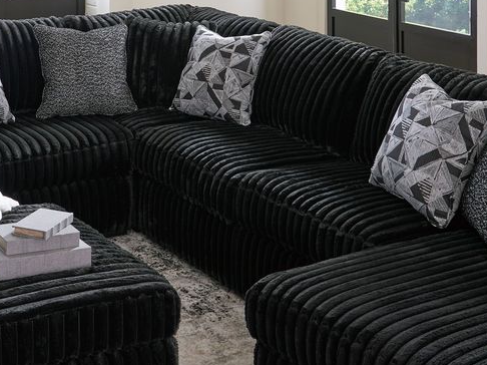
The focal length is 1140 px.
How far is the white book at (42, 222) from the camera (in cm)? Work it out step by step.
Edge pixels: (12, 231), (72, 214)
Physical span ≈ 17.4 cm
Span in pixels = √((72 - 12)² + (231 - 214)²) = 62 px
Depth = focal length · physical span / span in pixels = 1140 · 17.4 / 62 = 319.9 cm
